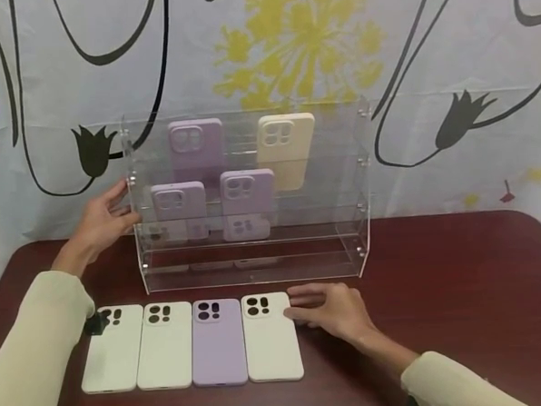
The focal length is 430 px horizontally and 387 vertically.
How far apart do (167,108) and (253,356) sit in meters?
0.430

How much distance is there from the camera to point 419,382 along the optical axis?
0.484 m

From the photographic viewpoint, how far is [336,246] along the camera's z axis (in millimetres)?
805

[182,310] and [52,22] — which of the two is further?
[182,310]

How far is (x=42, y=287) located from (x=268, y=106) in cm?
44.2

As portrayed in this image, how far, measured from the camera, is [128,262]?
28.98 inches

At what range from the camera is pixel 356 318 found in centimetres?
57.6

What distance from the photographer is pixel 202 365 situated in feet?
1.914

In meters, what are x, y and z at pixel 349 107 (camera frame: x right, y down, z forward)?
(0.117, -0.159, 0.696)

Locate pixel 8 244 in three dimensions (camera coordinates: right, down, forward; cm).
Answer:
(-49.2, 8.6, 75.0)

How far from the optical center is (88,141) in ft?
2.178

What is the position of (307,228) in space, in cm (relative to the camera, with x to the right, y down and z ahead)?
(6.8, 5.4, 84.8)

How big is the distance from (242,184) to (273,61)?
0.204 metres

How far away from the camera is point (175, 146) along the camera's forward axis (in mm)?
600

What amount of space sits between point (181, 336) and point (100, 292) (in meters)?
0.173

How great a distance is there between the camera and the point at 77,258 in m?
0.513

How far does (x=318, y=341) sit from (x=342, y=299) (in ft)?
0.288

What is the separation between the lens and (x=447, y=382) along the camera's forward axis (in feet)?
1.540

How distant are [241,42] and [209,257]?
0.390 metres
